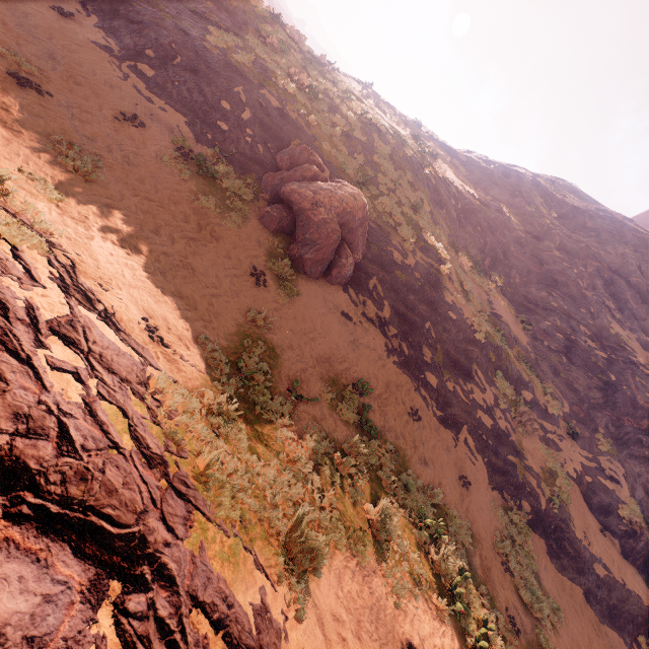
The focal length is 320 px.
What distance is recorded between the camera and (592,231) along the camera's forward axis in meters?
33.1

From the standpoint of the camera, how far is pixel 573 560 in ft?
39.2

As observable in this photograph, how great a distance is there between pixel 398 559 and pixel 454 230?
2169 cm

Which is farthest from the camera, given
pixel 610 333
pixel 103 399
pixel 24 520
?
pixel 610 333

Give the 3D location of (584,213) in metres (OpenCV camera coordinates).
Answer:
(27.80, -11.87, 34.69)

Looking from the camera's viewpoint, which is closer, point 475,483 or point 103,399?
point 103,399

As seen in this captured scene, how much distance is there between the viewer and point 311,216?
1074 centimetres

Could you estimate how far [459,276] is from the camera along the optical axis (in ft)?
57.1

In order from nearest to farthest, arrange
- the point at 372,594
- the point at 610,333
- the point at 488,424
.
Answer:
the point at 372,594
the point at 488,424
the point at 610,333

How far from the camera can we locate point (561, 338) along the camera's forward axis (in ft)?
68.3

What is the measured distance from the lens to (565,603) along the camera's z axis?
10.6 m

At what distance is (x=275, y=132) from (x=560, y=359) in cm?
2002

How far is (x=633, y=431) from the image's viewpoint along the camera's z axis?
18.0 metres

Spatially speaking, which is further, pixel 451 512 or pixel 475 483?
pixel 475 483

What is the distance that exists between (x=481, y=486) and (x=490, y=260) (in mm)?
17207

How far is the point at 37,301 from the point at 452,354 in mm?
13673

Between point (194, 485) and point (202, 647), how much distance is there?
1.33 meters

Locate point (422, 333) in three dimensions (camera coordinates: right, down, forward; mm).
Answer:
(4019, 354, 13328)

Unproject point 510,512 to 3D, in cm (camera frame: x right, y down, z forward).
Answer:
(668, 675, 1165)

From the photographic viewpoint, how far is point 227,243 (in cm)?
941

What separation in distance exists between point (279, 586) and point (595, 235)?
4173cm

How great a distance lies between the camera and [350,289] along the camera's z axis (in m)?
12.2

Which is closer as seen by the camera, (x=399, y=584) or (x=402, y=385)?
(x=399, y=584)
